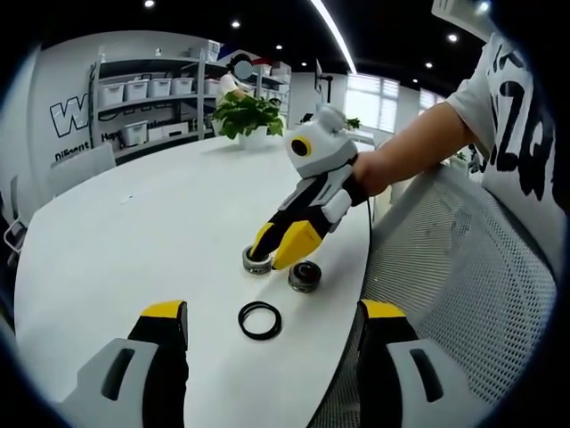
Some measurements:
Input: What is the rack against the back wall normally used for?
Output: Storing bins and boxes
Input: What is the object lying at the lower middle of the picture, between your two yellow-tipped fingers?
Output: It is a thin black ring.
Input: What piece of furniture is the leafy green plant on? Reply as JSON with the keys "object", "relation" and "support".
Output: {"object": "leafy green plant", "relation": "on", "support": "white table"}
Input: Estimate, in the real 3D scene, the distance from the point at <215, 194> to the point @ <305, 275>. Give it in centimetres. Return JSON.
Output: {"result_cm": 31.9}
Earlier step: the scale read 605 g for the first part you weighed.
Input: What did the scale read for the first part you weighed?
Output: 605 g
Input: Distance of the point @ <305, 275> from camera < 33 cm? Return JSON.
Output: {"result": true}
